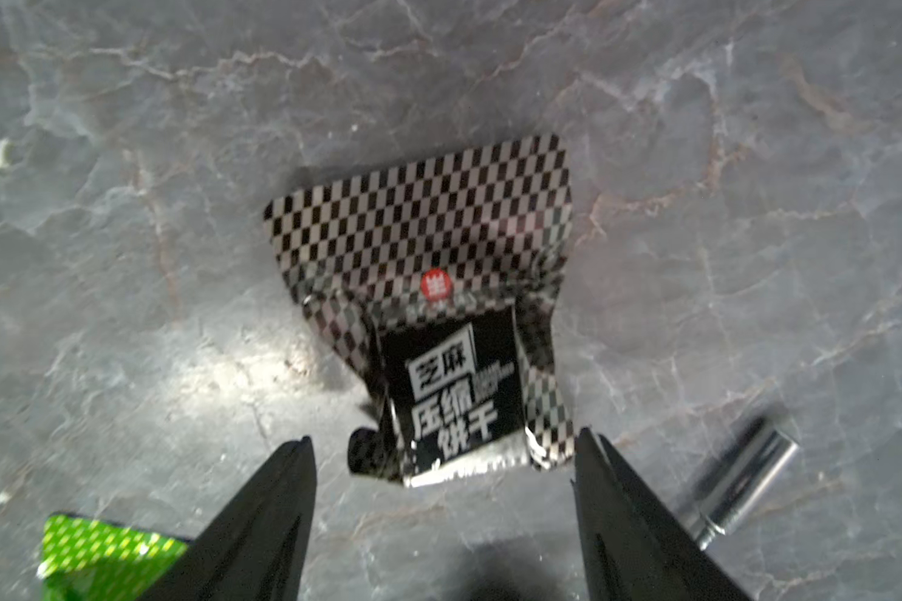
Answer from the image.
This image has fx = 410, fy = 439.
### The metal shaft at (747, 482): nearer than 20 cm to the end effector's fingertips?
yes

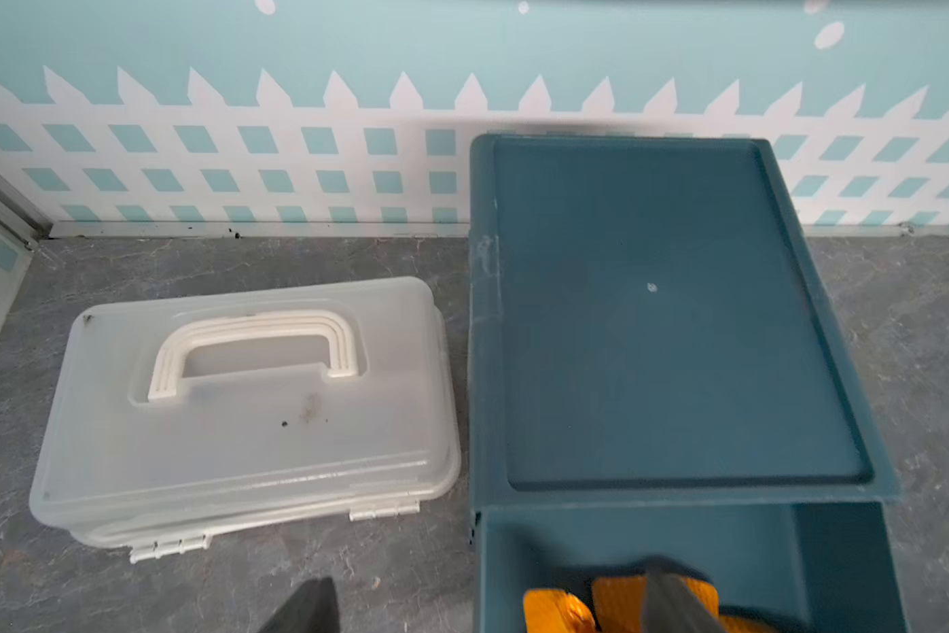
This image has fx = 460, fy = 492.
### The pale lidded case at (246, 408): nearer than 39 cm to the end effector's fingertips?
yes

